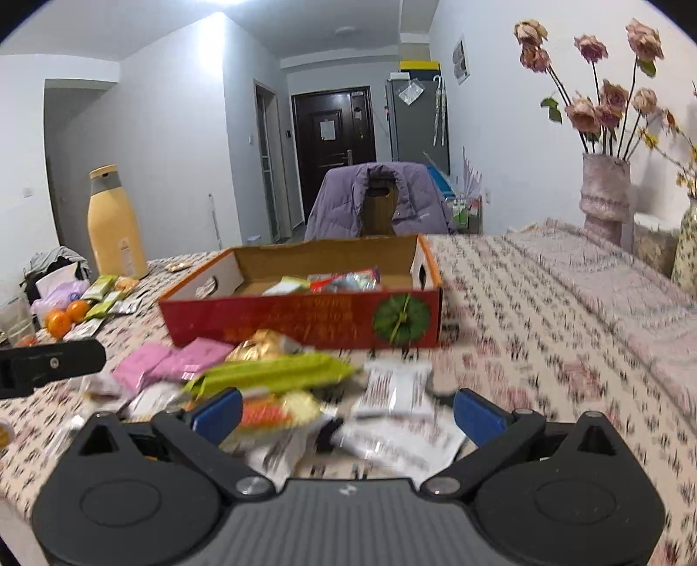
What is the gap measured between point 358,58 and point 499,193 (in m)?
3.72

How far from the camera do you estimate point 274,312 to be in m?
0.33

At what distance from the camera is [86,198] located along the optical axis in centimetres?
266.7

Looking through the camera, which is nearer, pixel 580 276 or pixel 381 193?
pixel 580 276

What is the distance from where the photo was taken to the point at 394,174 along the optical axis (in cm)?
120.1

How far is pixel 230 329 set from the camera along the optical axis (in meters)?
0.35

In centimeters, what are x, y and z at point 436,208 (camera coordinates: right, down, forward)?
(35.3, -43.2, 124.1)

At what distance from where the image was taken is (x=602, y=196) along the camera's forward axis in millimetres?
511

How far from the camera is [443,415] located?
246 mm

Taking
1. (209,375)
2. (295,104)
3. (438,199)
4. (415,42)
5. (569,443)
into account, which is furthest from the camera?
(295,104)

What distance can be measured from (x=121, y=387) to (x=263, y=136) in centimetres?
394.0

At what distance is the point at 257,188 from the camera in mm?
3216

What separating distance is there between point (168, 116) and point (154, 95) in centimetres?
34.6

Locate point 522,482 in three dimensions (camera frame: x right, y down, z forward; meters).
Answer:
(0.034, 0.033, 0.051)

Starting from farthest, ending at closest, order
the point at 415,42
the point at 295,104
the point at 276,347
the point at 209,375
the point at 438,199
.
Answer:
the point at 295,104
the point at 415,42
the point at 438,199
the point at 276,347
the point at 209,375

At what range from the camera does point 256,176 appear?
10.485 feet

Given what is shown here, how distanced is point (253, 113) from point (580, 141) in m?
3.31

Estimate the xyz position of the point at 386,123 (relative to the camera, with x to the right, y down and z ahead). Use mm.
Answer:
(537, -2805, 4157)

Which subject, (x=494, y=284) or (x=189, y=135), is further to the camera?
(x=189, y=135)

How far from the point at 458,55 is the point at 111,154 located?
11.265 feet

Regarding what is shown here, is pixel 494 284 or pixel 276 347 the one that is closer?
pixel 276 347

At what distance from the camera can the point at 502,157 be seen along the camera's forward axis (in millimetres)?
1449

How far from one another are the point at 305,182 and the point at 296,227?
72.4cm
